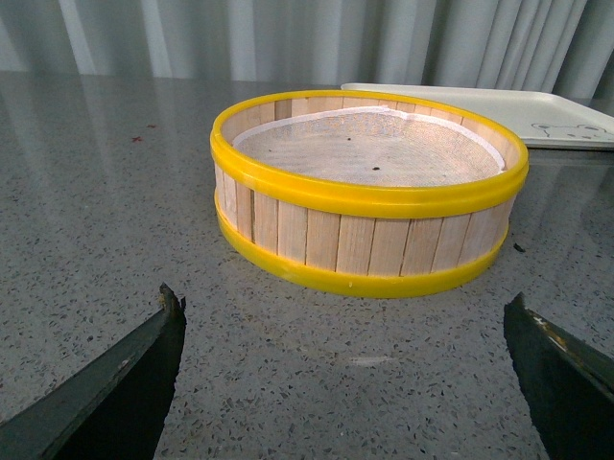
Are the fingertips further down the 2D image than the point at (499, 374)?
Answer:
no
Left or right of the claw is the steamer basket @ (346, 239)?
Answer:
right
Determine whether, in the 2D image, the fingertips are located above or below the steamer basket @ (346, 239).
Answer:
below
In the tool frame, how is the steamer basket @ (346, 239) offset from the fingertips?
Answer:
right by 1.2 cm, down by 3.2 cm, forward by 9.5 cm
